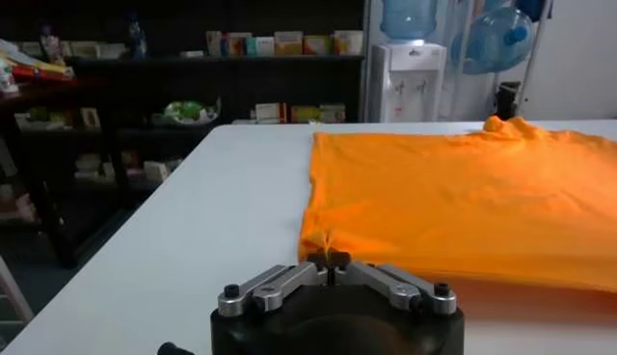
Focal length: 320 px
distance camera the spot at (x=407, y=56)
(in cm) A rough figure will do. Write numbers in words. one hundred forty-five centimetres
Range to the spot at (x=120, y=62) in cm? A rough figure will do. Write numbers in words. one hundred sixty-one centimetres
Give the depth of the spot at (x=157, y=15) relative to the camera. (in cm) A rough figure will do. Write numbers in words. one hundred seventy-three centimetres
20 centimetres: is the spot at (x=562, y=216) farther than that from the camera? yep
does the spot at (x=574, y=159) exceed 91 centimetres in distance from the camera nope
Which lies at the greater depth: the spot at (x=415, y=206) or the spot at (x=206, y=262)? the spot at (x=415, y=206)
